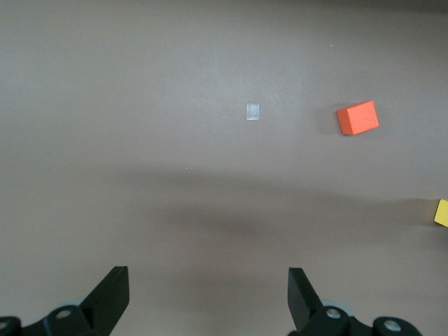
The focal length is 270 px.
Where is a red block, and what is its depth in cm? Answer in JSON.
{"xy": [358, 118], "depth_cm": 47.8}
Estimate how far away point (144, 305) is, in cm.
59.2
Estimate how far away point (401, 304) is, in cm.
59.1
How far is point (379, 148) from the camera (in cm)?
53.4
